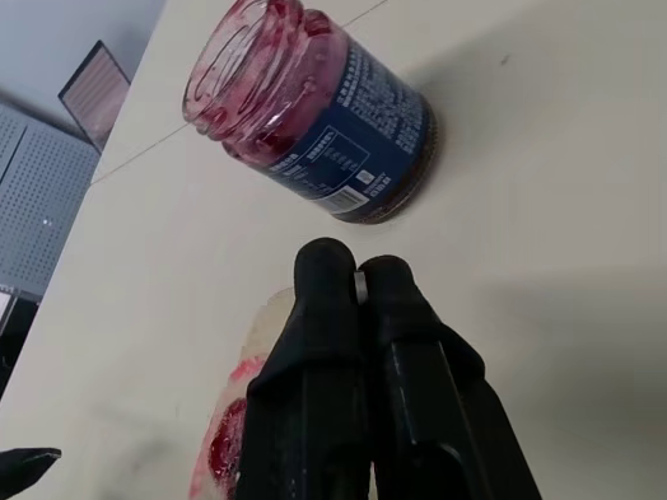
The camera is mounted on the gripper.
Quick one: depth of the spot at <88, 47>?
42.0 inches
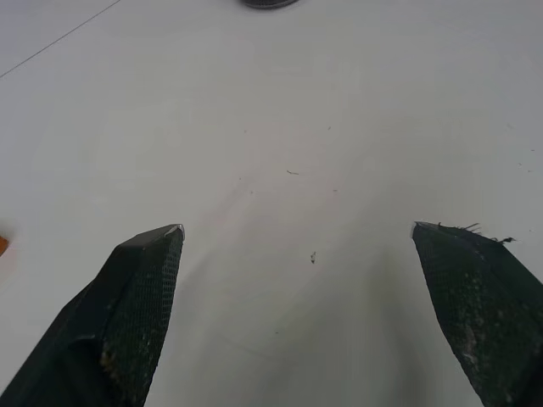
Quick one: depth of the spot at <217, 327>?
5.4 inches
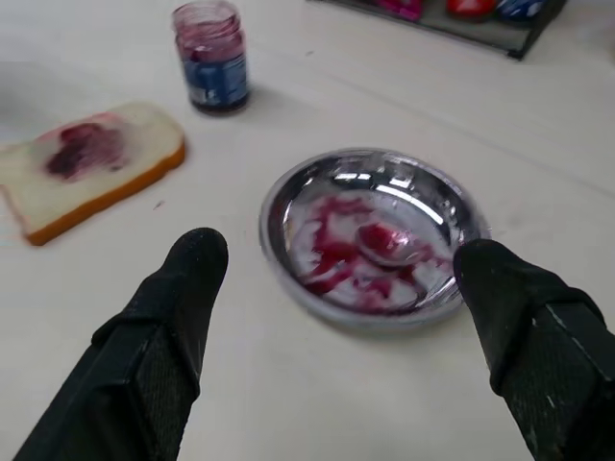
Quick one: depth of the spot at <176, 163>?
11.8 inches
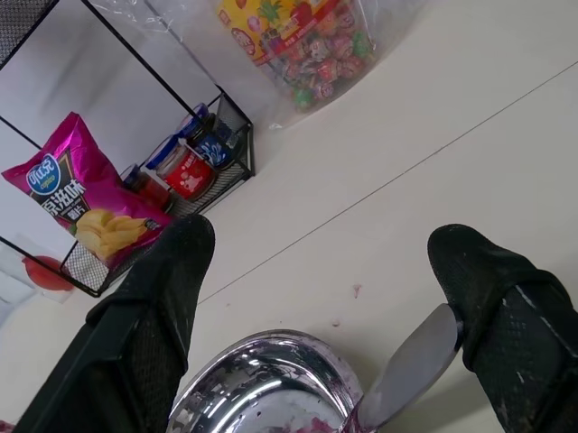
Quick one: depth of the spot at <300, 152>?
15.5 inches
